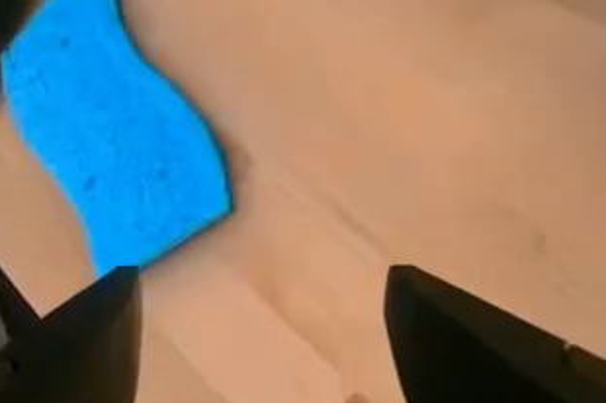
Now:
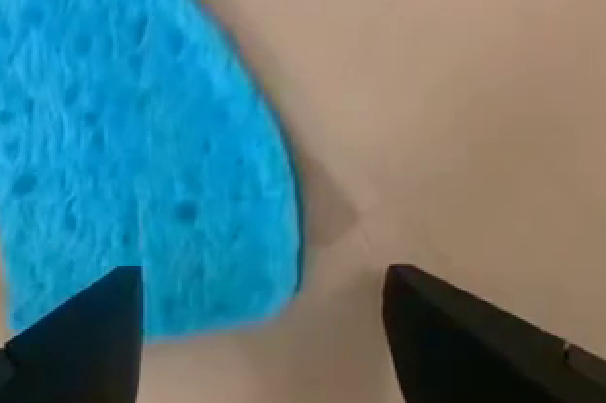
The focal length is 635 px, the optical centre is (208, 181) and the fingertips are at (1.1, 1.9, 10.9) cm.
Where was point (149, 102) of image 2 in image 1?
[137, 124]
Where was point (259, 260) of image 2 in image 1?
[204, 190]
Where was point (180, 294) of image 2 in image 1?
[168, 216]
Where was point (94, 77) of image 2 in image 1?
[115, 118]
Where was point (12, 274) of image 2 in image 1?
[90, 235]
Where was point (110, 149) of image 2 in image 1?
[124, 153]
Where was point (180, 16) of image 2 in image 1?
[145, 78]
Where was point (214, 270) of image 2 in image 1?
[180, 199]
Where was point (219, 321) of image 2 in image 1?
[189, 227]
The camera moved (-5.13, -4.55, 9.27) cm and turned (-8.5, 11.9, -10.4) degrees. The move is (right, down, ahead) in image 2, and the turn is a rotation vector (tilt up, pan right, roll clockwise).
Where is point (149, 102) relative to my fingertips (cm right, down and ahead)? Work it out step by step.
Match in image 1: (137, 124)
Lens distortion: small
With the camera's turn undone = (137, 124) rotated by (8.5, -11.9, 10.4) degrees = (16, -3)
Shift in x = 16 − 149 = -133 px
Pixels from centre = 16 − 208 = -192 px
Depth = (focal length × move right − pixels from centre × move ahead) / shift = (635 × (-5.13) − (-192) × 9.27) / (-133) = (-3257.55 − (-1779.84)) / (-133) = -1477.71 / (-133) = 11.1 cm
Right of the camera = (x − centre x) × depth / focal length = (149 − 208) × 11.1 / 635 = -1.0 cm
Down from the camera = (y − centre y) × depth / focal length = (102 − 181) × 11.1 / 635 = -1.4 cm
Offset = (right, down, depth) − fingertips = (-1.0, -1.4, 11.1) − (1.1, 1.9, 10.9) = (-2.1, -3.3, 0.2) cm
Is that point where the fingertips would close? no
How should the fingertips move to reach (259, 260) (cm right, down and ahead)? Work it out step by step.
Match in image 1: (204, 190)
Lens distortion: small
With the camera's turn undone = (204, 190) rotated by (8.5, -11.9, 10.4) degrees = (77, 81)
Shift in x = 77 − 259 = -182 px
Pixels from centre = 77 − 208 = -131 px
Depth = (focal length × move right − pixels from centre × move ahead) / shift = (635 × (-5.13) − (-131) × 9.27) / (-182) = (-3257.55 − (-1214.37)) / (-182) = -2043.18 / (-182) = 11.2 cm
Right of the camera = (x − centre x) × depth / focal length = (259 − 208) × 11.2 / 635 = 0.9 cm
Down from the camera = (y − centre y) × depth / focal length = (260 − 181) × 11.2 / 635 = 1.4 cm
Offset = (right, down, depth) − fingertips = (0.9, 1.4, 11.2) − (1.1, 1.9, 10.9) = (-0.2, -0.5, 0.3) cm
Is that point where the fingertips would close? maybe
